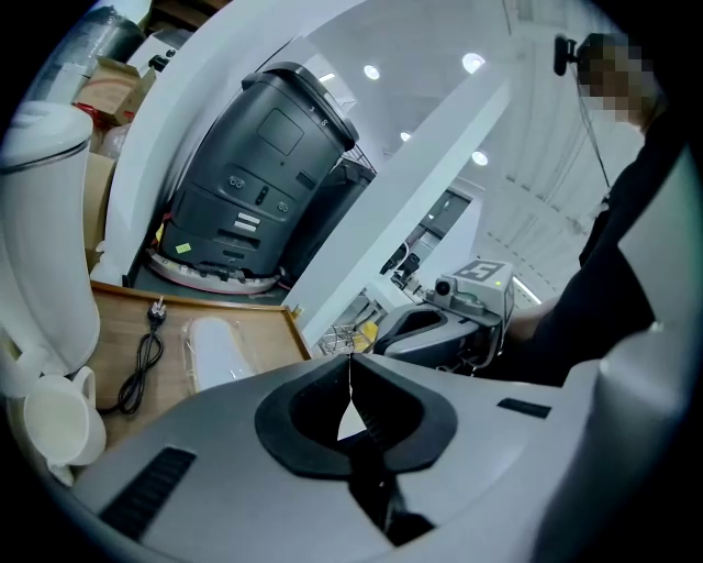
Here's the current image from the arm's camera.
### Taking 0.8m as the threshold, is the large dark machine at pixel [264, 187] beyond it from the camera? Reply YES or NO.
NO

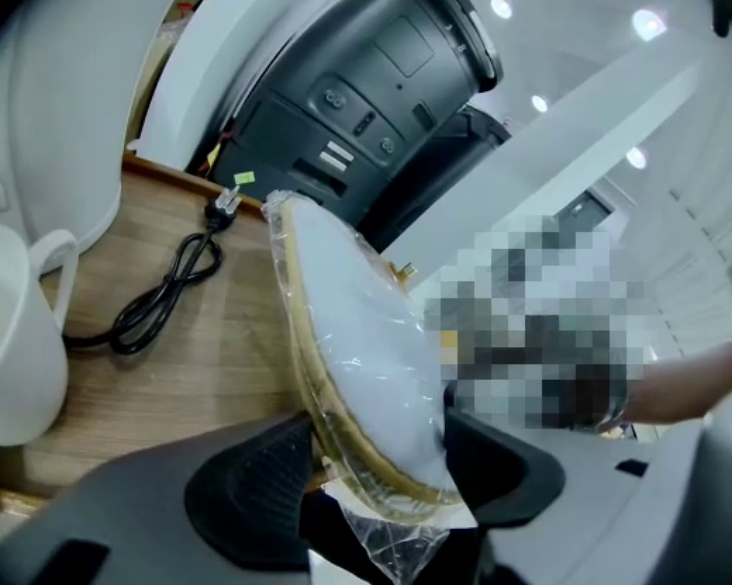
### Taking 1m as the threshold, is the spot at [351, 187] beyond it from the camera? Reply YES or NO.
NO

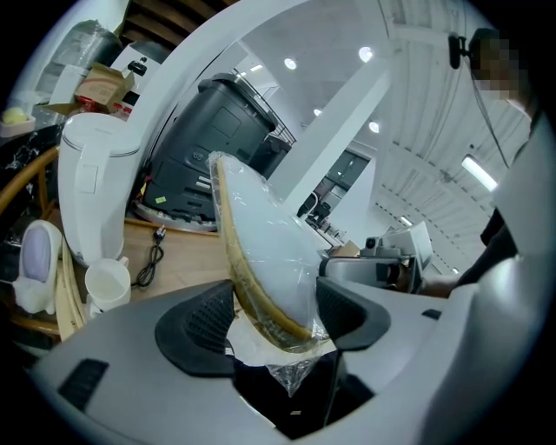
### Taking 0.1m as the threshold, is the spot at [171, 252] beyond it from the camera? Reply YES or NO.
YES

